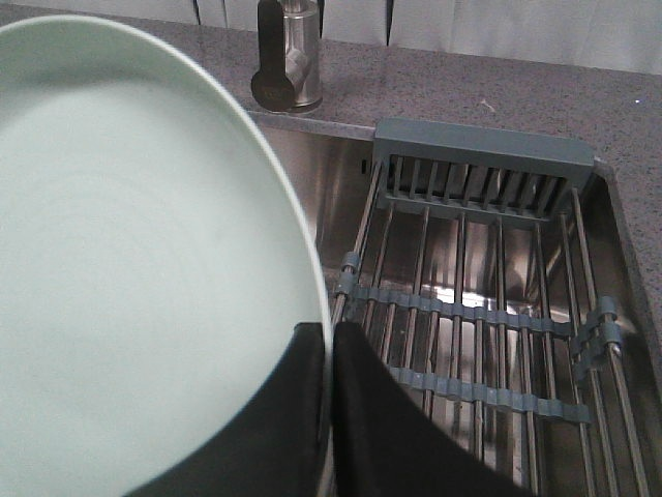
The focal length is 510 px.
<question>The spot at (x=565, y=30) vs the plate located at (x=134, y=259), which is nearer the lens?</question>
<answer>The plate located at (x=134, y=259).</answer>
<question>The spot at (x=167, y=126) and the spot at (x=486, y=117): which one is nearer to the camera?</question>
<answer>The spot at (x=167, y=126).</answer>
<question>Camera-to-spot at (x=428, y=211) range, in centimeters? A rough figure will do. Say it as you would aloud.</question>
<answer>Fifty-one centimetres.</answer>
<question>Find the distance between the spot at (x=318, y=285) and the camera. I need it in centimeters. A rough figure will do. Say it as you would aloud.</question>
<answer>Twelve centimetres.</answer>
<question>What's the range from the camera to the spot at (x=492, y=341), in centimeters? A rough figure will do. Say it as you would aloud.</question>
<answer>Forty-one centimetres.</answer>
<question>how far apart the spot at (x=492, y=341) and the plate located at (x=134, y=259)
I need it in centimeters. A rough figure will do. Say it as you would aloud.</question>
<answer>Thirty-three centimetres.</answer>
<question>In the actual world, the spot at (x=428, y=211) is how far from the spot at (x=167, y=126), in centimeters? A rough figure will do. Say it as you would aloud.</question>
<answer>Thirty-eight centimetres.</answer>
